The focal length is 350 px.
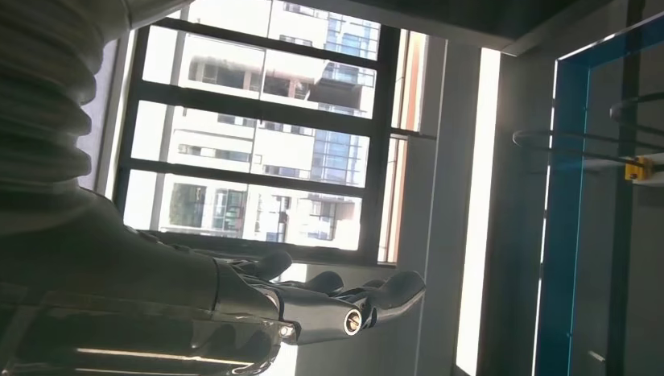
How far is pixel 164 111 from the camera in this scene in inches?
119.55

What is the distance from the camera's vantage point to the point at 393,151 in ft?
10.612

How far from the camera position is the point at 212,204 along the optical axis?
305.2 centimetres

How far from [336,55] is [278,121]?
0.814 m

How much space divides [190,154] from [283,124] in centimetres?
86.7

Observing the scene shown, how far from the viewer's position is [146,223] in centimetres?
298.8

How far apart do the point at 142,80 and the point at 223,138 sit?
856mm

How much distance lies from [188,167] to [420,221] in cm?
209.5

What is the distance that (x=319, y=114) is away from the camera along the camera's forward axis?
3.172 metres

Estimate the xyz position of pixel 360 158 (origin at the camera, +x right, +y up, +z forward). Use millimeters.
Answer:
(265, 274, 3202)

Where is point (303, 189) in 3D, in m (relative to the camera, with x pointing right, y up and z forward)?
(-0.262, -0.014, 3.132)

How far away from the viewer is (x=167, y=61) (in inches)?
120.26

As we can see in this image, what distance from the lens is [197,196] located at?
3.041 m

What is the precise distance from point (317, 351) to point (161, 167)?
208.5cm

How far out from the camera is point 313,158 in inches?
124.50

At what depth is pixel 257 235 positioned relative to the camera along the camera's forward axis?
10.094 feet

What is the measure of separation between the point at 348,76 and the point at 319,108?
1.337 ft

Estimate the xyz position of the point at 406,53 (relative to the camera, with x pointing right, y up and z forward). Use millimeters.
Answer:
(704, 1268, 3277)
